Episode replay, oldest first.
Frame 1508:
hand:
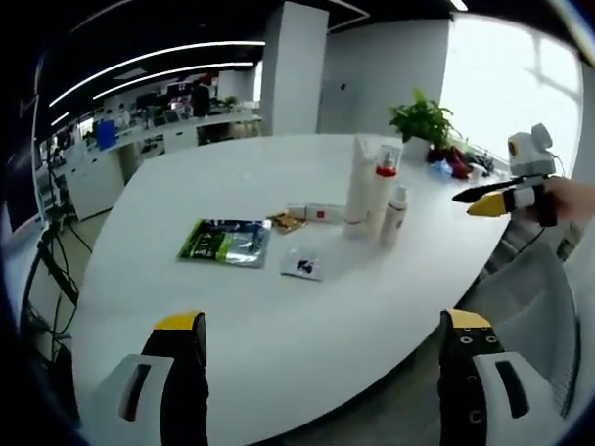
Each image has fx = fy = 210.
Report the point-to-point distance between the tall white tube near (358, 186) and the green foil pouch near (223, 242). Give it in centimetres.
24.6 cm
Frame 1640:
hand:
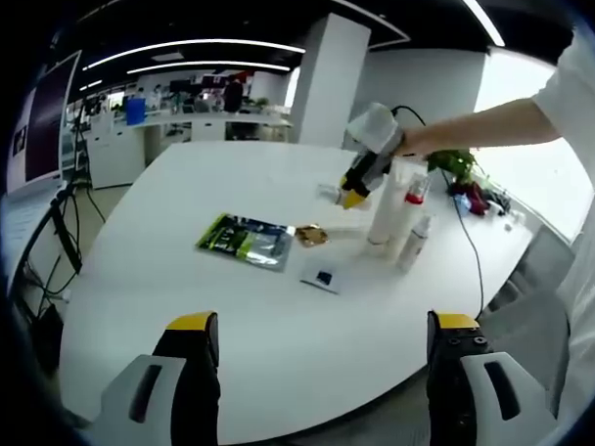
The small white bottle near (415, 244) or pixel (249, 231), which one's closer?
the small white bottle near (415, 244)
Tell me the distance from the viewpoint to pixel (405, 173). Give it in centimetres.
28.9 cm
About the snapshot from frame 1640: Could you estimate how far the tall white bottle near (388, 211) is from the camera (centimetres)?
31.8 cm
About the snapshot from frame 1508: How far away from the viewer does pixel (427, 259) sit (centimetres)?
32.3 cm
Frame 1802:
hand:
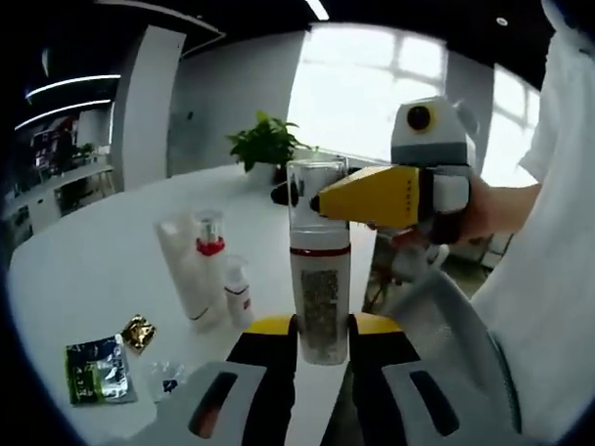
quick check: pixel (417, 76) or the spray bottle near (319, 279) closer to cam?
the spray bottle near (319, 279)
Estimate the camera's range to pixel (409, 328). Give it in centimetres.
21.6 cm
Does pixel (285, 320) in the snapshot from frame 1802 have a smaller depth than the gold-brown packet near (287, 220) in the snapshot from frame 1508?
yes
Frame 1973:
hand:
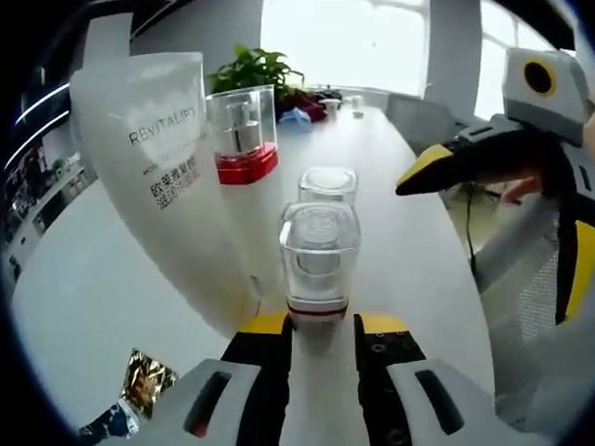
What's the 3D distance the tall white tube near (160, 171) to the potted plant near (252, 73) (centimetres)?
78.1 cm
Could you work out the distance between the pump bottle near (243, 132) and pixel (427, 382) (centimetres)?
13.1 cm
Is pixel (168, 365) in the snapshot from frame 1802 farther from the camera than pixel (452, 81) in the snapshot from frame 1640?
no
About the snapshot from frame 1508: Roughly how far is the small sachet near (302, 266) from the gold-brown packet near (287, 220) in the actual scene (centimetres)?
12.5 cm
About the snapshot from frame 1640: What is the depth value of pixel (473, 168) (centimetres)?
75.6 cm
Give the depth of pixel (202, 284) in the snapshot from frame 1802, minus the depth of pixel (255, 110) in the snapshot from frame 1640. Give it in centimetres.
-312.4 cm
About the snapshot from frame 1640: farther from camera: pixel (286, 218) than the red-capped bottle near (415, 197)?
yes
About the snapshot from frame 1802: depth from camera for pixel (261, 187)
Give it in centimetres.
102.2 cm
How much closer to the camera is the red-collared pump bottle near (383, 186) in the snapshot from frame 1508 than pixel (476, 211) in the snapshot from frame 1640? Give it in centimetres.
40.6 cm
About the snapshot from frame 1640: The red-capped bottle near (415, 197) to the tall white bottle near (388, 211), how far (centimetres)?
6.5 cm
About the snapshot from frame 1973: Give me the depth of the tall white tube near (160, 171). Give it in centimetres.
5.2 cm
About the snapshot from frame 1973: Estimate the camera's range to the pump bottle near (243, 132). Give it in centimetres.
9.6 cm
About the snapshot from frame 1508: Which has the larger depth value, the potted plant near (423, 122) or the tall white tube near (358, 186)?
the potted plant
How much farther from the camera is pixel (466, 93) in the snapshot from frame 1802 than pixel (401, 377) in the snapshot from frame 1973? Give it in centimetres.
122.7 cm
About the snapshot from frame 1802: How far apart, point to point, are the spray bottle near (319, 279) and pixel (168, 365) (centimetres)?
28.1 cm
